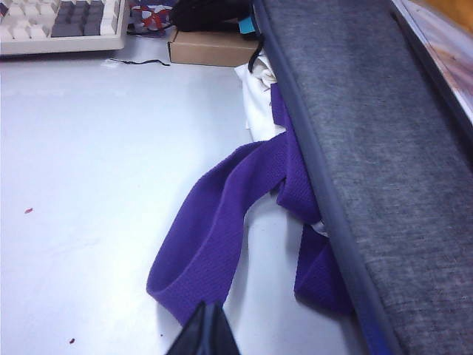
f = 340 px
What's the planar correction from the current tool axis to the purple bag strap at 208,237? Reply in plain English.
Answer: Go 1.3 cm left and 5.8 cm down.
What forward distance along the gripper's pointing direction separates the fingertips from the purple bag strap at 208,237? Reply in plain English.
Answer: Close to 9.4 cm.
